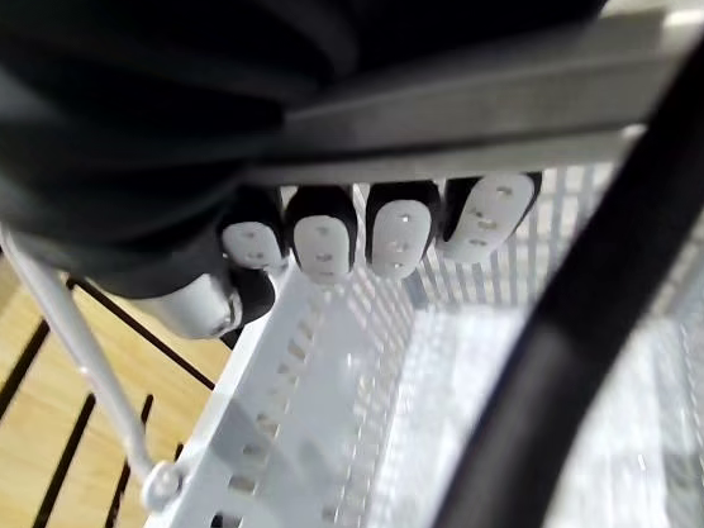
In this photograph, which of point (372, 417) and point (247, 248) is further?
point (372, 417)

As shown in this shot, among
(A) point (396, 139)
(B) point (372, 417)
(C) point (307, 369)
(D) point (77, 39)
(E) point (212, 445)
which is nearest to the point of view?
(D) point (77, 39)

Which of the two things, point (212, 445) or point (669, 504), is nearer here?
point (212, 445)

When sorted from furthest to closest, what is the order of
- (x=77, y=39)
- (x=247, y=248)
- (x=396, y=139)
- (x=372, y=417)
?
(x=372, y=417) → (x=247, y=248) → (x=396, y=139) → (x=77, y=39)

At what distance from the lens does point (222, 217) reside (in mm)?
80

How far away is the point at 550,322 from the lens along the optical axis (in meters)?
0.049

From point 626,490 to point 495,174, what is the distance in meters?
0.303

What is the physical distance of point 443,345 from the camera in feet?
1.176

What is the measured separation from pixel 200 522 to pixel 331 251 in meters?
0.133

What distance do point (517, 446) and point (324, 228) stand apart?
5.7 centimetres

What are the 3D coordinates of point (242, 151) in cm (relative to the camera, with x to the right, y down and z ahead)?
(-1.8, -1.8, 6.1)

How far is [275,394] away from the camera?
0.642 feet

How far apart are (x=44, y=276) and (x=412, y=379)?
29.7cm

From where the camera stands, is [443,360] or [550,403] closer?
[550,403]

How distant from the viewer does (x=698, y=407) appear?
0.857 feet

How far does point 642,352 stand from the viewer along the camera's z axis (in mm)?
300

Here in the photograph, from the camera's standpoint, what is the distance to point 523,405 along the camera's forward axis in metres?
0.046

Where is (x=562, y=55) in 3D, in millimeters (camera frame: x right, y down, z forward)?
(27, -27, 53)

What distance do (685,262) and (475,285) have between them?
13.8 centimetres

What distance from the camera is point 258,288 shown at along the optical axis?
10.9cm

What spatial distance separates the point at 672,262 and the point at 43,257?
9.4 cm

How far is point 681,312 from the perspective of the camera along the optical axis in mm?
278

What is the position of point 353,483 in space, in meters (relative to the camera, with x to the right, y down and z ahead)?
(0.002, 0.161, 0.273)
